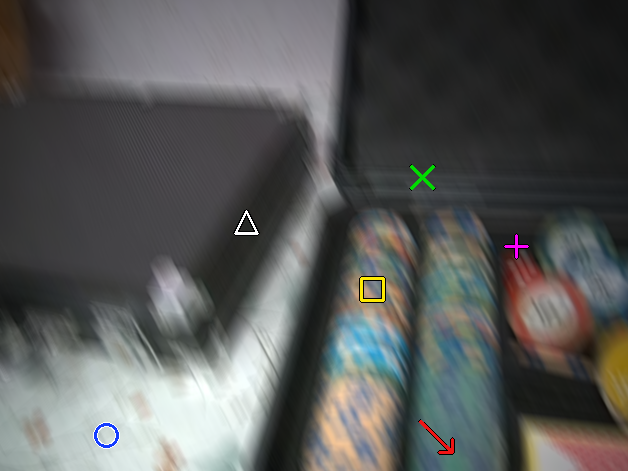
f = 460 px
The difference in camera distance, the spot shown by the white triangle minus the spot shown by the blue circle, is five centimetres.
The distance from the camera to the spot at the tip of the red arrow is seventeen centimetres.
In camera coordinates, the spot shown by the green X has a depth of twenty-nine centimetres.
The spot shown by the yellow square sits twenty-four centimetres from the camera.
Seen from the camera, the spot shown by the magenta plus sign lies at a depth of twenty-seven centimetres.
